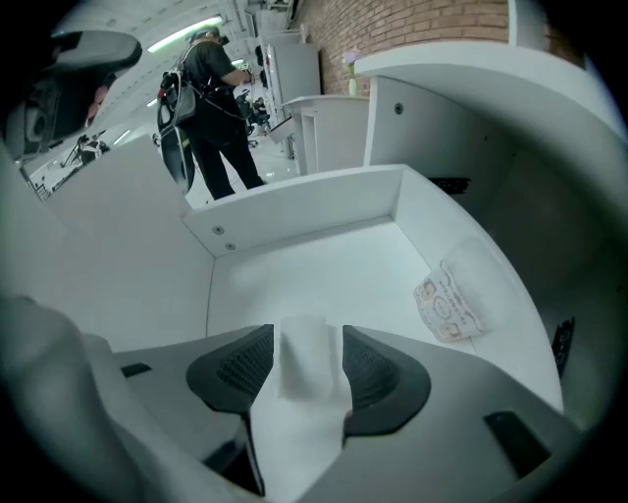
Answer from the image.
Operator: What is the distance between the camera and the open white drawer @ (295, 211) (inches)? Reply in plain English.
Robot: Roughly 6.8 in from the viewpoint.
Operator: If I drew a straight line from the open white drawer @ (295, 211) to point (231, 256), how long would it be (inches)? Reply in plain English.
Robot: Just about 4.3 in.
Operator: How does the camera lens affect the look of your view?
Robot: Wide-angle distortion with dark corners
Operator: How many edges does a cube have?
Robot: Twelve edges
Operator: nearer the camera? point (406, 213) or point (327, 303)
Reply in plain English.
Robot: It's point (327, 303).
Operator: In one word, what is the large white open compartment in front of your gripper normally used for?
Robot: Storage
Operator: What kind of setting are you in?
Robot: An indoor room with a brick wall
